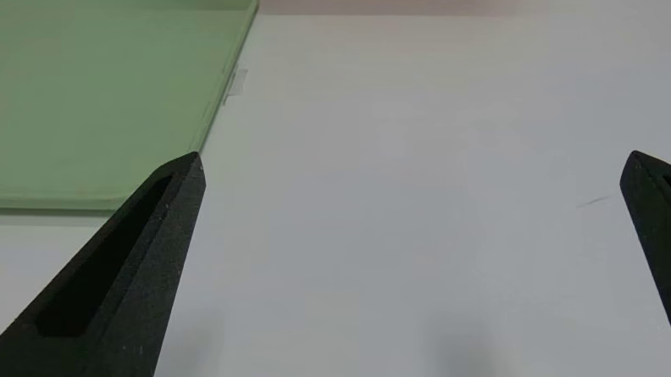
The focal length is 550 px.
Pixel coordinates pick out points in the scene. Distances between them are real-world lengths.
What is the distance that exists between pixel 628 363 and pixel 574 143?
0.14 m

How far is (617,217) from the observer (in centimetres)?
25.8

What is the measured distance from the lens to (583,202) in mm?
267

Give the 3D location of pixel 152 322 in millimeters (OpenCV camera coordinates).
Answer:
(-29, 22, 90)

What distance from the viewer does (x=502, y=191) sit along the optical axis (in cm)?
27.4

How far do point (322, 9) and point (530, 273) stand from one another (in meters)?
0.28

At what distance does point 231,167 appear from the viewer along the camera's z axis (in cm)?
29.6

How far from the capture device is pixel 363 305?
0.23 meters

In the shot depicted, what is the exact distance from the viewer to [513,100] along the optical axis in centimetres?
33.6

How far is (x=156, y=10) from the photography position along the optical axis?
1.424 ft

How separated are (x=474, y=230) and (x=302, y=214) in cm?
8.2

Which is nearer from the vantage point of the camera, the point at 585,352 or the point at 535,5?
the point at 585,352

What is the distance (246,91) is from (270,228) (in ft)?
0.40

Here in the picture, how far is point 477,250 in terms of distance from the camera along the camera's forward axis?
0.25 m

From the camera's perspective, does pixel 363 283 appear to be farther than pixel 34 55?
No

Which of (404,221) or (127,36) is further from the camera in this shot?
(127,36)

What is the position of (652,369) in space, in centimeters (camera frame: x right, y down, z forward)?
(11.9, 6.8, 19.9)

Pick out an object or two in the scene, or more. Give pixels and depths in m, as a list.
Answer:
- white table [410, 80]: 0.356 m
- flat green tray [13, 88]: 0.354 m
